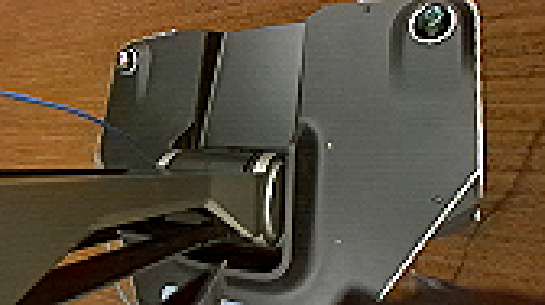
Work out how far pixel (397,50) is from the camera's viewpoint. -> 39.5 cm
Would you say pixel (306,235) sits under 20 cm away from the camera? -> no
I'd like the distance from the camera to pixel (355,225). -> 37.6 cm
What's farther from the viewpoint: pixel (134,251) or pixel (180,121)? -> pixel (180,121)
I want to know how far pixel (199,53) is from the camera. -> 52.9 cm
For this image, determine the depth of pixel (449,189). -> 34.9 cm
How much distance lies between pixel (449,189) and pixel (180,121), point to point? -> 42.5 cm
